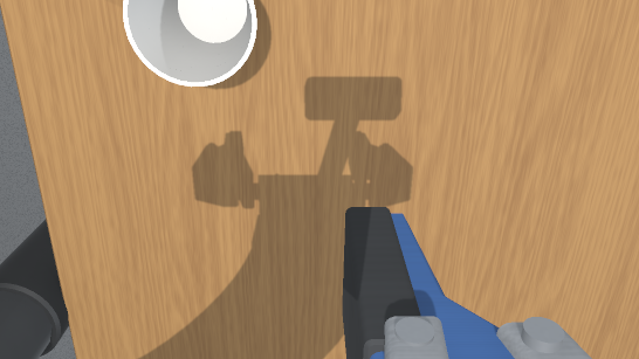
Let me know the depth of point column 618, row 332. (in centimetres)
51.8 centimetres
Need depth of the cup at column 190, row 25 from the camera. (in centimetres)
39.6 centimetres
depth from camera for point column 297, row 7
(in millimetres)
395 millimetres
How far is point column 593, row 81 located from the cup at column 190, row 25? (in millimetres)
315 millimetres
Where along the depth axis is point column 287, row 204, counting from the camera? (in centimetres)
46.1 centimetres
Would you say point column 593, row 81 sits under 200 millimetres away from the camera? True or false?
false
